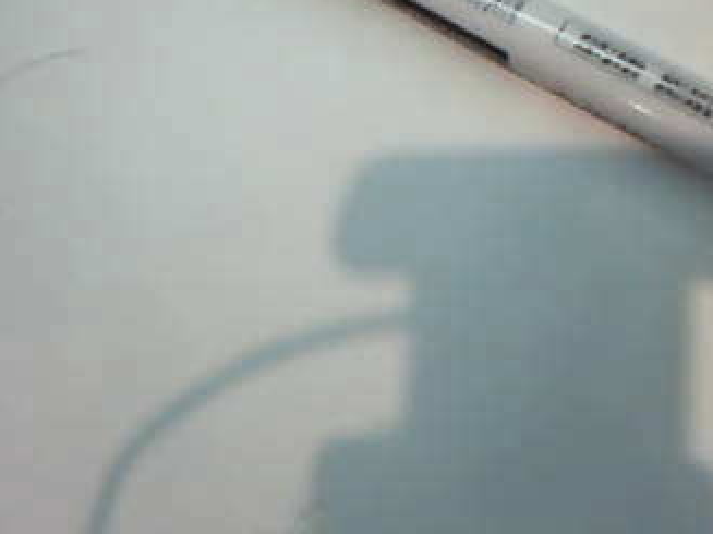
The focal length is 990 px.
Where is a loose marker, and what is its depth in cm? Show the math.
Pixel: (591, 64)
Edge pixels: (574, 105), (610, 35)
Size in pixels = √((610 - 574)² + (105 - 35)²) = 79 px
True size ≈ 1.4 cm
Depth = focal length × true size / size in pixels = 990 × 1.4 / 79 = 17.5 cm
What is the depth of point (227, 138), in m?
0.216
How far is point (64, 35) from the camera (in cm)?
22.9
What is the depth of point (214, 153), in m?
0.216
